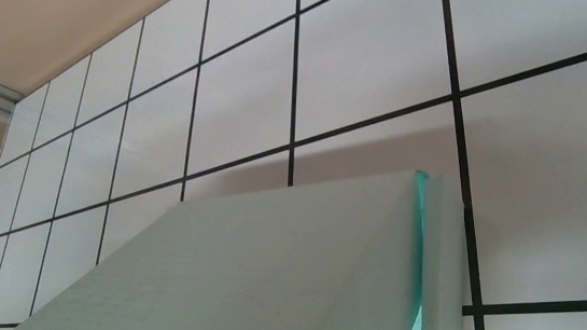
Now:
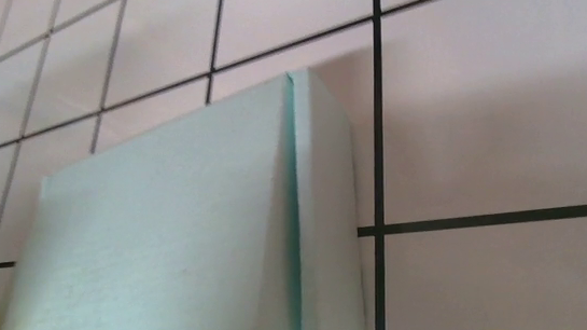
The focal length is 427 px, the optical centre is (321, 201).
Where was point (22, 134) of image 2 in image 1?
[111, 196]
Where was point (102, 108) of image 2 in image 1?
[185, 176]
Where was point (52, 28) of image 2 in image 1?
[132, 97]
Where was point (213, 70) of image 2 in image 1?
[294, 144]
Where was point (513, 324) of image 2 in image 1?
out of view
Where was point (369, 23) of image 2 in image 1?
[449, 102]
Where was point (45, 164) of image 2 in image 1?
[136, 227]
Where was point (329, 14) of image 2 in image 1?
[406, 92]
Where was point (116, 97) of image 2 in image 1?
[199, 168]
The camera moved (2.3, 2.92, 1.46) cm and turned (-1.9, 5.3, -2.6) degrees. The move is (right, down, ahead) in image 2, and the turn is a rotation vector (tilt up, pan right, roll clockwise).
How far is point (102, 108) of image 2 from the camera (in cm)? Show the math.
Match in image 1: (185, 176)
Lens distortion: small
With the camera's turn undone = (185, 176) rotated by (1.9, -5.3, 2.6) degrees = (141, 153)
Shift in y = 153 - 108 = 45 px
Pixels from centre = 153 - 201 = -48 px
Depth = (focal length * move down - pixels from centre * move ahead) / shift = (427 * 2.92 - (-48) * 1.46) / 45 = (1246.84 - (-70.08)) / 45 = 1316.92 / 45 = 29.3 cm
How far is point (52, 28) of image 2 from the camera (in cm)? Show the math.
Match in image 1: (132, 97)
Lens distortion: small
With the camera's turn undone = (132, 97) rotated by (1.9, -5.3, 2.6) degrees = (86, 67)
Shift in y = 67 - 28 = 39 px
Pixels from centre = 67 - 201 = -134 px
Depth = (focal length * move down - pixels from centre * move ahead) / shift = (427 * 2.92 - (-134) * 1.46) / 39 = (1246.84 - (-195.64)) / 39 = 1442.48 / 39 = 37.0 cm
